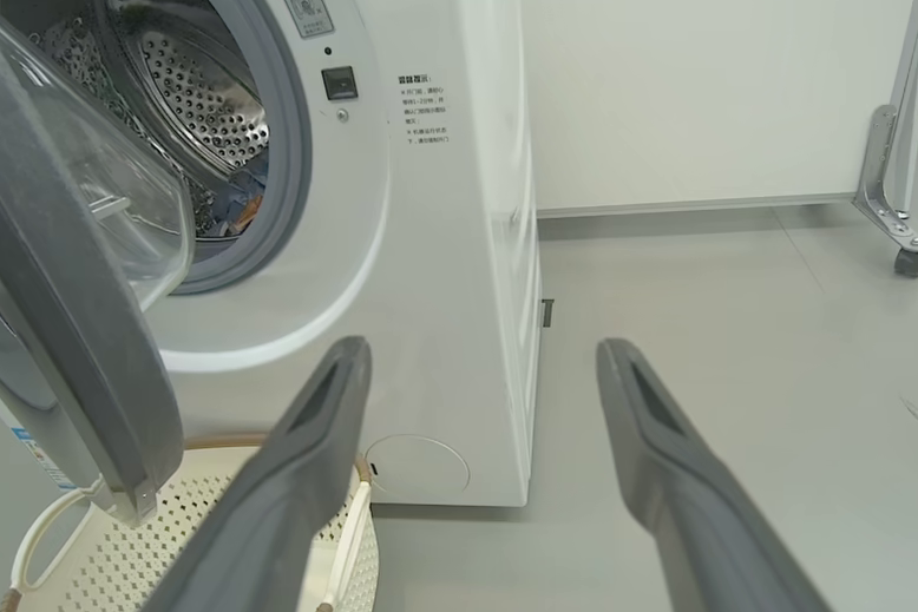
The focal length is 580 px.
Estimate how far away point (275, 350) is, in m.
0.513
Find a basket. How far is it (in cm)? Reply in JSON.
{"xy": [71, 607], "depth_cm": 49.6}
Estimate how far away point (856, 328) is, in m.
0.788
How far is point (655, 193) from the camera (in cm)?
100.9
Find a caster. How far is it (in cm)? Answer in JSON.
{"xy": [911, 263], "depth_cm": 86.1}
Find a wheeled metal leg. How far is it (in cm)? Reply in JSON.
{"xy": [890, 218], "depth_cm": 92.0}
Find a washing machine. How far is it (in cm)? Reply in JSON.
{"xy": [156, 89], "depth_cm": 75.4}
